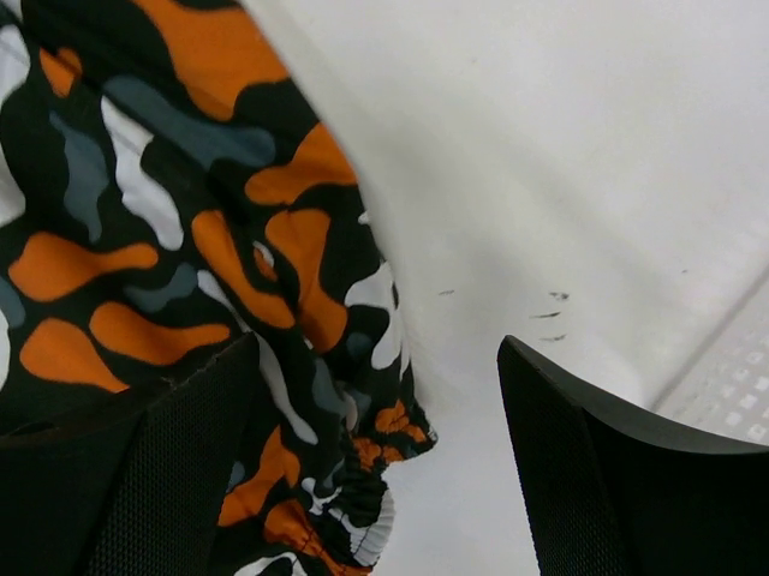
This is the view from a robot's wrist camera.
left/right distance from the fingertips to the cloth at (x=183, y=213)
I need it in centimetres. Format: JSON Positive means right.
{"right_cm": -6.0}
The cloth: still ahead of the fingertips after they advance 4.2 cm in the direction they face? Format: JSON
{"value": false}
